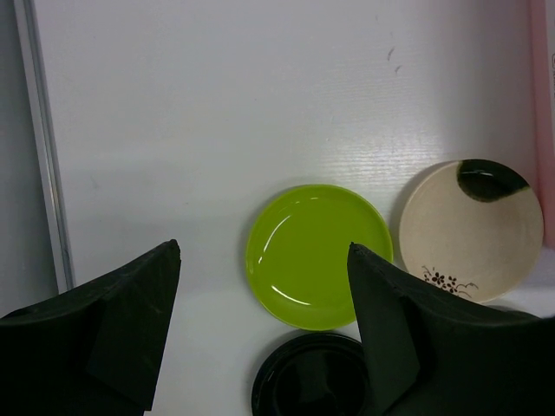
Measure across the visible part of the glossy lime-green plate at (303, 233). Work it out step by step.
Physical span ≈ 15.1 cm
Edges: (276, 317), (353, 193)
Span in pixels = √((353 - 276)² + (317 - 193)²) = 146 px
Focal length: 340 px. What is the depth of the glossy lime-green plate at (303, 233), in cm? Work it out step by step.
Distance = focal length × physical span / span in pixels = 340 × 15.1 / 146 = 35.2 cm
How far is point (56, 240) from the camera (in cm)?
35.9
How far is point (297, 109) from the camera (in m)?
0.346
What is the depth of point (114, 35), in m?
0.337
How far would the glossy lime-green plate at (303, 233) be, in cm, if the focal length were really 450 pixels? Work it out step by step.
Distance = focal length × physical span / span in pixels = 450 × 15.1 / 146 = 46.5 cm
